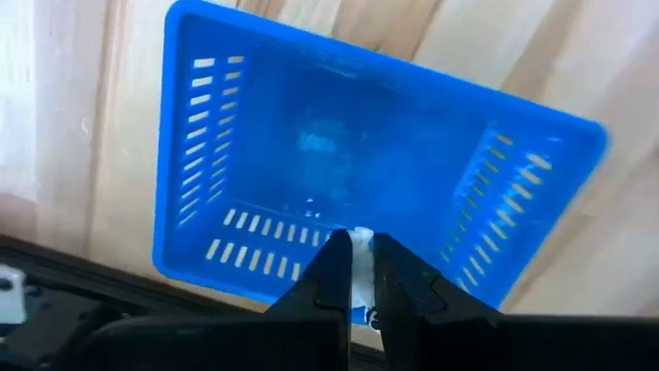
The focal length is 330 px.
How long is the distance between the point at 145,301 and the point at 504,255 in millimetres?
210

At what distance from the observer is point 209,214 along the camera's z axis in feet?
0.550

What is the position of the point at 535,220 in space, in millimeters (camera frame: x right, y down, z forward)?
(80, 12, 130)

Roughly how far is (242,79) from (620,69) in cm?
17.8

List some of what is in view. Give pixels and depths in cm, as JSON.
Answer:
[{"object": "small white trinket", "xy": [359, 257], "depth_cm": 9.1}, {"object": "blue tray", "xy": [257, 155], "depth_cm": 17.9}]

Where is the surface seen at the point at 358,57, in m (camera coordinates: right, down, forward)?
(0.008, -0.040, 0.102)

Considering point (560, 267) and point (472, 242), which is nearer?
point (472, 242)

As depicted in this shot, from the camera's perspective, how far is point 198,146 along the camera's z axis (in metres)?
0.141

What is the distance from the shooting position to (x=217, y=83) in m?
0.137

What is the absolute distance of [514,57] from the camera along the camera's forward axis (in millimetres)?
154

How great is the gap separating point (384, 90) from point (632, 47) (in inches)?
4.47

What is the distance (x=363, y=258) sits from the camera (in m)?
0.091

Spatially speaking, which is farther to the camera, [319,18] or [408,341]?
[319,18]

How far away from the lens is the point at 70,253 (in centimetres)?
21.5

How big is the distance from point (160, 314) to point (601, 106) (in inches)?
10.86

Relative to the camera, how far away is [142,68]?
6.36 inches

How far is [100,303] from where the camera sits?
20.0 cm

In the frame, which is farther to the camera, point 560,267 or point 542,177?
point 560,267
